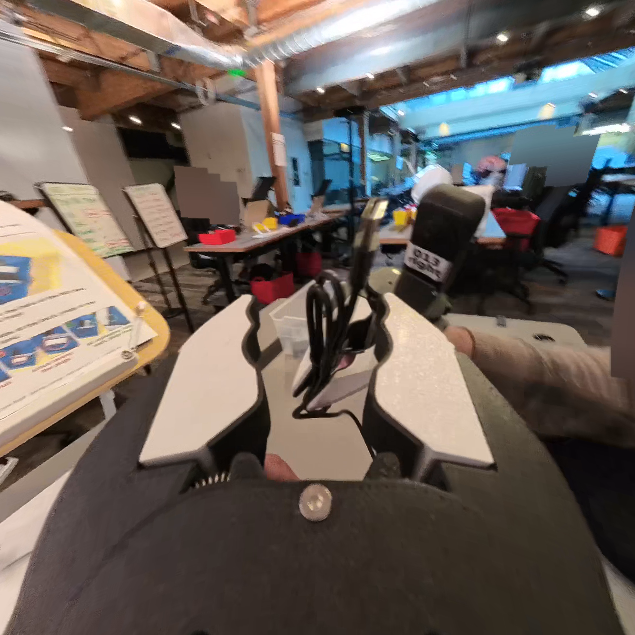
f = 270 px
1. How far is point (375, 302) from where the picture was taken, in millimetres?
219 mm
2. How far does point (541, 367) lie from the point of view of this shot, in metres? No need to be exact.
0.26 m
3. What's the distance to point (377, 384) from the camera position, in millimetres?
78 mm
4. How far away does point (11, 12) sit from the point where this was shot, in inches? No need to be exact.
86 in
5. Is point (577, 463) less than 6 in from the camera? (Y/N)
N
